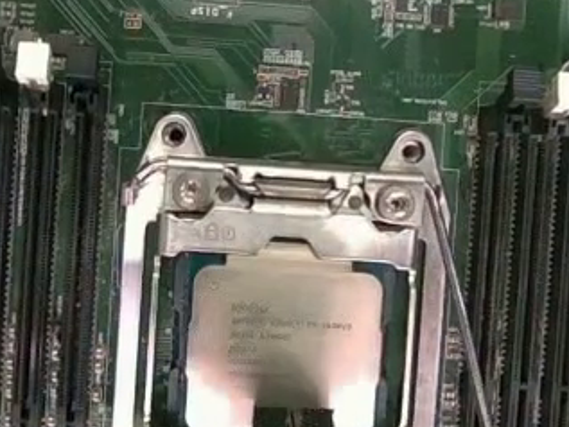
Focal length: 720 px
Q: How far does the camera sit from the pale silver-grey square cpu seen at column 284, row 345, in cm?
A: 16.2 cm
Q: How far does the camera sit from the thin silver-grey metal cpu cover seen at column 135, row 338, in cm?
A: 16.5 cm
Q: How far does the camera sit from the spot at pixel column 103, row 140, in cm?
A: 15.9 cm
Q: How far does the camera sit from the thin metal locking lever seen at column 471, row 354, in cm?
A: 17.3 cm
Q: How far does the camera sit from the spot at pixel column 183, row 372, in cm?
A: 16.1 cm
